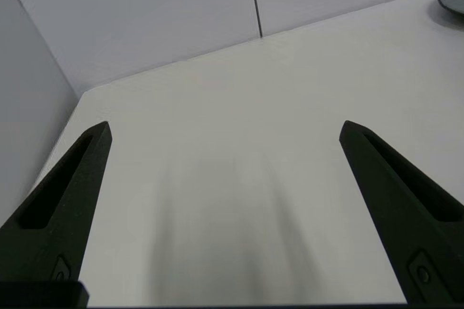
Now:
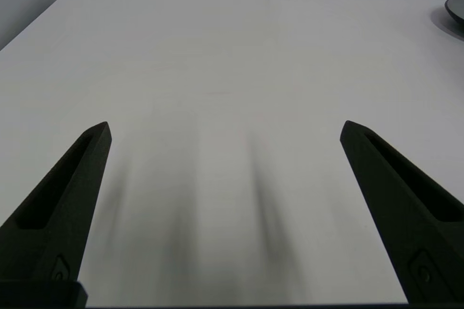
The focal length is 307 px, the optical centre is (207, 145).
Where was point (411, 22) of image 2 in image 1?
[407, 25]
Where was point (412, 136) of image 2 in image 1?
[431, 163]
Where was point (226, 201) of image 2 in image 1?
[261, 282]
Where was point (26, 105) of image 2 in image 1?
hidden
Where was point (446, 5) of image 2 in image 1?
out of view
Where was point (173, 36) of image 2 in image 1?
[183, 111]
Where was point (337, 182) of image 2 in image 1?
[363, 236]
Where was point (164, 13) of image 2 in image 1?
[170, 88]
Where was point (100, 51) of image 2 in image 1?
[124, 145]
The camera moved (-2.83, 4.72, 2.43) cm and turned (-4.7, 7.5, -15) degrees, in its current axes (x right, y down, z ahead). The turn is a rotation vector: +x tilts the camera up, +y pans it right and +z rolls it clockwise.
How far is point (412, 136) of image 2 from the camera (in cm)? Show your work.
Match in image 1: (431, 163)
Lens distortion: small
Without the rotation = (431, 163) rotated by (4.7, -7.5, 15) degrees = (366, 185)
Shift in y = 185 − 136 = 49 px
Pixels from centre = 185 − 145 = 40 px
Depth = (focal length × move down − pixels from centre × move ahead) / shift = (307 × 4.72 − 40 × 2.43) / 49 = (1449.04 − 97.2) / 49 = 1351.84 / 49 = 27.6 cm
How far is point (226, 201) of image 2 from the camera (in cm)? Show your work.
Match in image 1: (261, 282)
Lens distortion: small
Without the rotation = (261, 282) rotated by (4.7, -7.5, 15) degrees = (187, 256)
Shift in y = 256 − 201 = 55 px
Pixels from centre = 256 − 145 = 111 px
Depth = (focal length × move down − pixels from centre × move ahead) / shift = (307 × 4.72 − 111 × 2.43) / 55 = (1449.04 − 269.73) / 55 = 1179.31 / 55 = 21.4 cm
